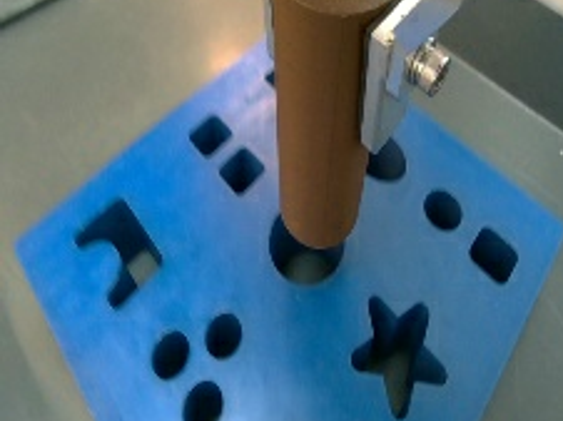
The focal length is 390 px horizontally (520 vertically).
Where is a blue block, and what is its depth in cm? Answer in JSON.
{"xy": [217, 364], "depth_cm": 18.8}
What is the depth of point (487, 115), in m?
0.337
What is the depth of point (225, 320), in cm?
20.3
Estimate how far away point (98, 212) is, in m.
0.229
